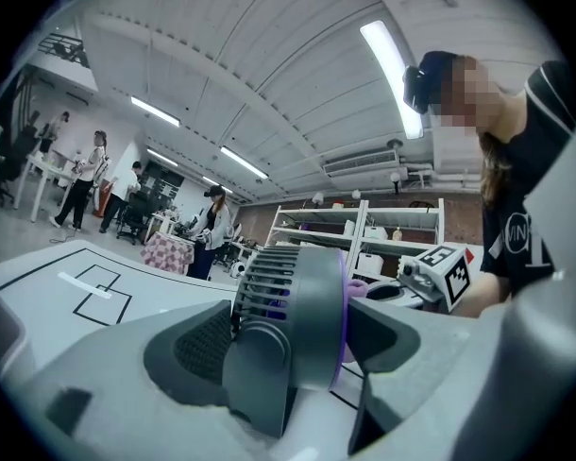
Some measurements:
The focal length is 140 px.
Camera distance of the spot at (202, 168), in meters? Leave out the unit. 4.51
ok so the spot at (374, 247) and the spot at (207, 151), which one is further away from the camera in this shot spot at (207, 151)
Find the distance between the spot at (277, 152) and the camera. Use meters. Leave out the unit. 2.87
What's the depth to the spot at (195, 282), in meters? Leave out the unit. 0.37
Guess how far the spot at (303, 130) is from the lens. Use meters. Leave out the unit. 2.11
